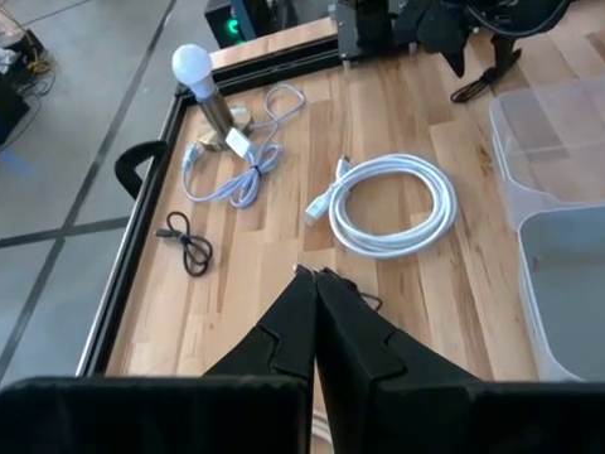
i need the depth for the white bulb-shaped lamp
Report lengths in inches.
23.2 inches
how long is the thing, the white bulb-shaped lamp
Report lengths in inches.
3.0 inches
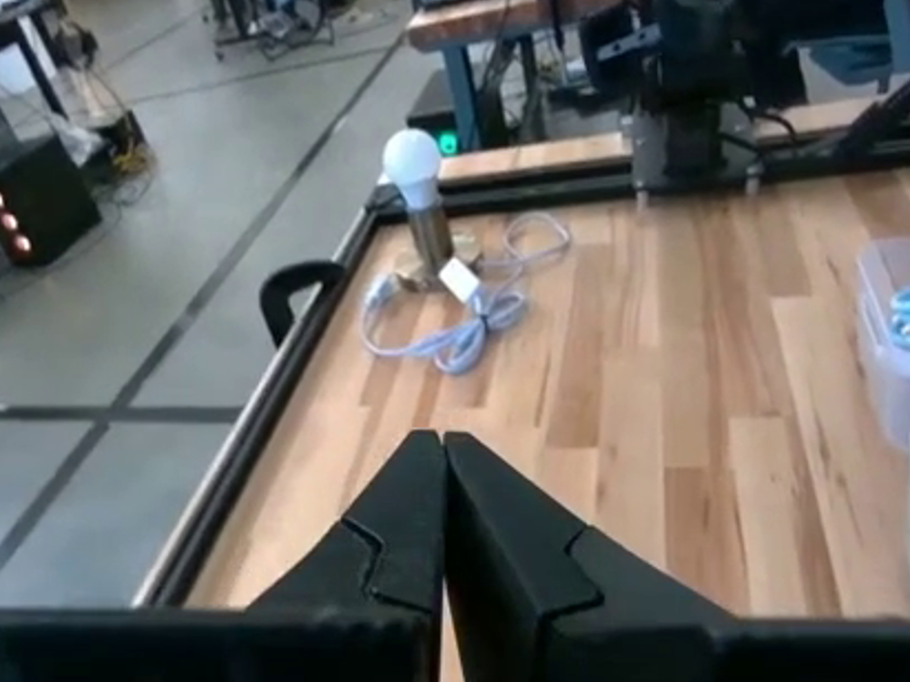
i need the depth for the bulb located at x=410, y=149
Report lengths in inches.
27.6 inches
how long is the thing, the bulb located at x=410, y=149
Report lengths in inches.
3.1 inches
